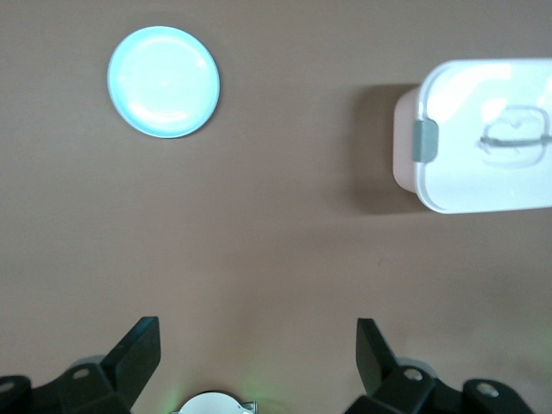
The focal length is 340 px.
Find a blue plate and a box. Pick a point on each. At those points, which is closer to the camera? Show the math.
Blue plate: at (163, 81), depth ~ 58.7 cm
Box: at (483, 138), depth ~ 53.1 cm
Compare the depths: 53.1 < 58.7
Closer to the camera: box
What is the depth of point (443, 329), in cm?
77.1
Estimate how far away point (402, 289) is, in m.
0.74
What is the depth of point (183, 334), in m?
0.69
